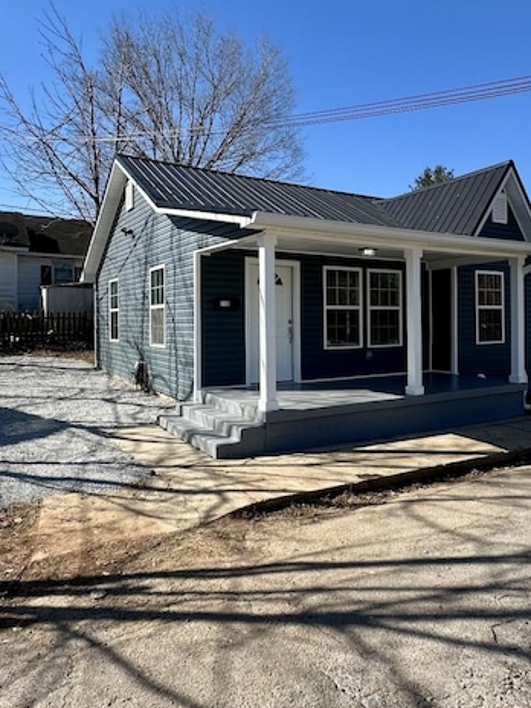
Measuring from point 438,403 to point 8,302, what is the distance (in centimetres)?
2103

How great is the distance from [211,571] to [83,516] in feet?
5.47

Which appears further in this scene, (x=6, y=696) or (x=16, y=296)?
(x=16, y=296)

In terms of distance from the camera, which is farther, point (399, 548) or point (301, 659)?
point (399, 548)

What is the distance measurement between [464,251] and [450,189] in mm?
4555

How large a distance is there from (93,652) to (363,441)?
531cm

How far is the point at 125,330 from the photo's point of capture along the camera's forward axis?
1333cm

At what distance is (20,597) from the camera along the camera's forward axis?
3.87 meters

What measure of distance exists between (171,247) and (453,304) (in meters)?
5.83

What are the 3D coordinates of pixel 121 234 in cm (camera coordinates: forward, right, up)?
(1313, -326, 276)

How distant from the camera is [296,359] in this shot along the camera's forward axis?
9.94 m

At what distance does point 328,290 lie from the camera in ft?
33.6

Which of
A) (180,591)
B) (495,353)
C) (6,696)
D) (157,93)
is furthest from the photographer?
(157,93)

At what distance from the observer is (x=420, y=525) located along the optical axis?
494cm

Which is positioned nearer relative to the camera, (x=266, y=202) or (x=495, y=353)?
(x=266, y=202)

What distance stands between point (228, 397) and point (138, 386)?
14.0 feet

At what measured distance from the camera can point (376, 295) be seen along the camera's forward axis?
35.6 ft

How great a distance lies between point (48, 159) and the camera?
74.8 feet

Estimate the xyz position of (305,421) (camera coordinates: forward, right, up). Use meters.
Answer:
(7.53, 0.53, -0.85)

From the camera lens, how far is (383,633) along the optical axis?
3180mm

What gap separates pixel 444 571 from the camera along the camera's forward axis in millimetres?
3948

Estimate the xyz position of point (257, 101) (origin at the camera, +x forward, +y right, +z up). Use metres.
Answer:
(23.67, -0.33, 10.62)

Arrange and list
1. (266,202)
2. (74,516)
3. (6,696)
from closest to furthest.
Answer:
(6,696)
(74,516)
(266,202)
